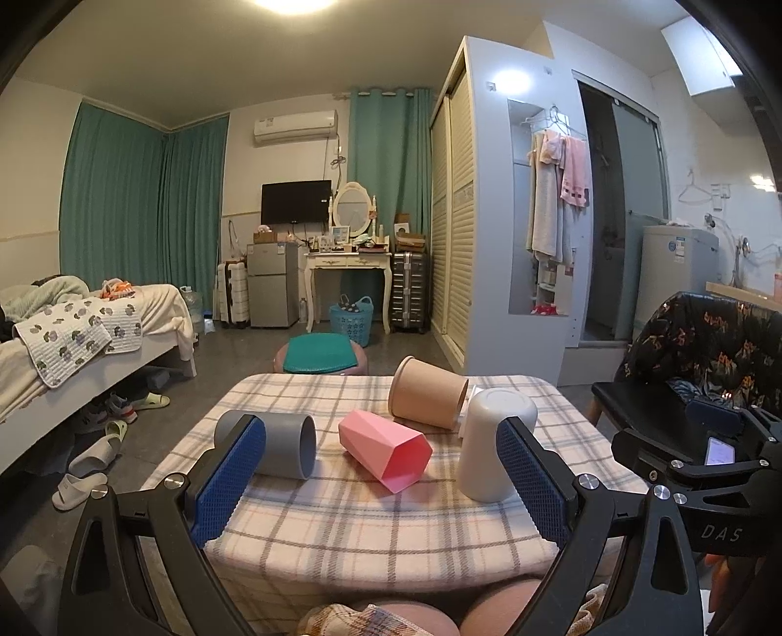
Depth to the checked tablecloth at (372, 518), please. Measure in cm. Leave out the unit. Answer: 24.7
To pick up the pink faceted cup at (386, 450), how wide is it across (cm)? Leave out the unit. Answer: 5.9
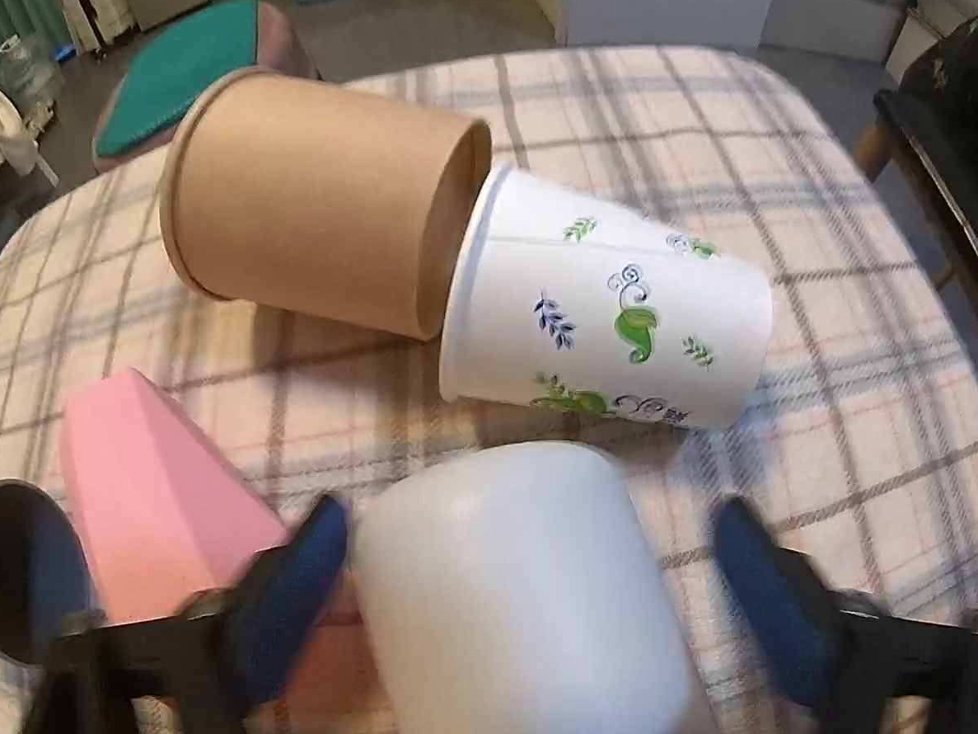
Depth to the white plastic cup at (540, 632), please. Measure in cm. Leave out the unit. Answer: 8.2
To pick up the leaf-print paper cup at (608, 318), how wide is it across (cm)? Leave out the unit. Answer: 5.5
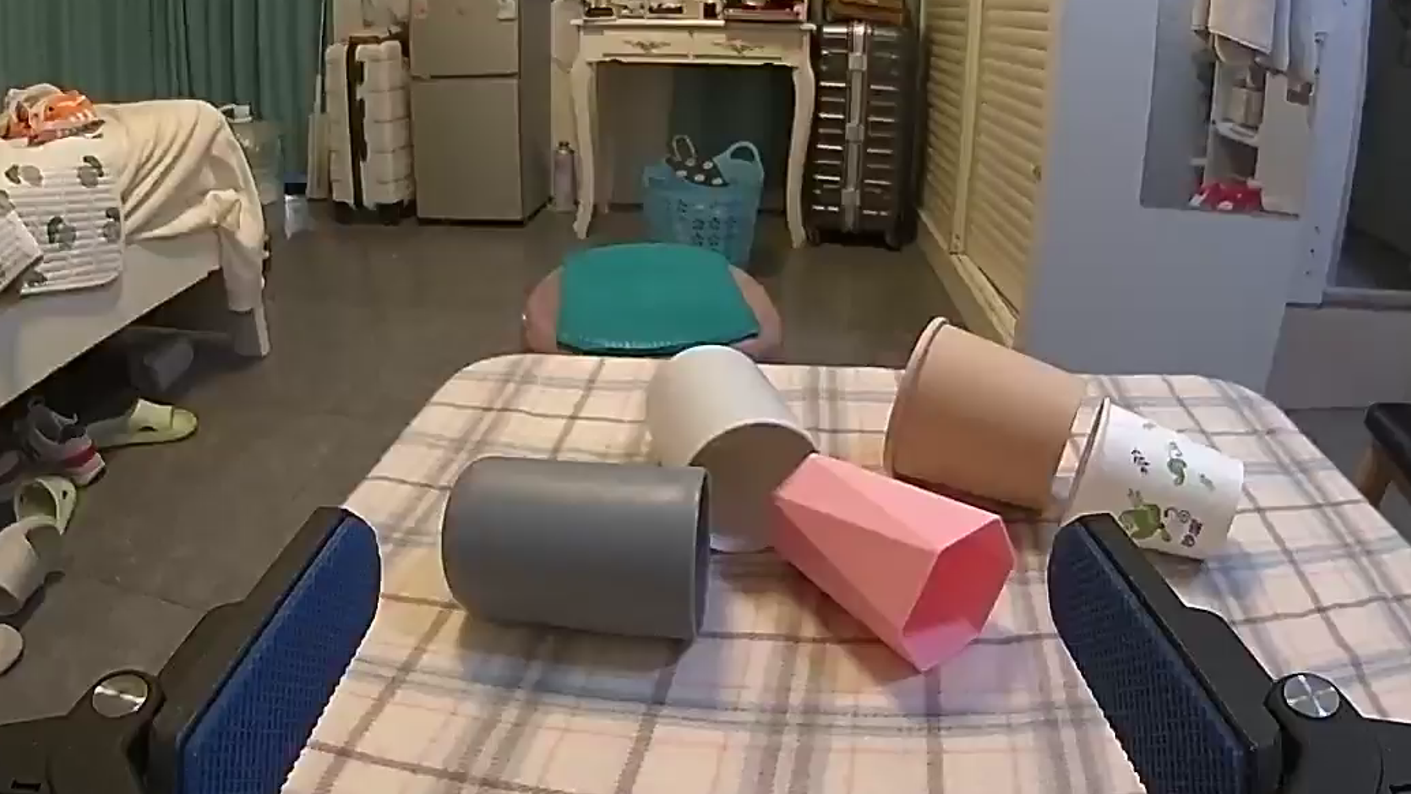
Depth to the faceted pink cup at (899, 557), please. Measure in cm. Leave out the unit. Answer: 30.4
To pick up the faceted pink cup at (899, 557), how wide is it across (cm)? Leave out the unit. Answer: 5.8
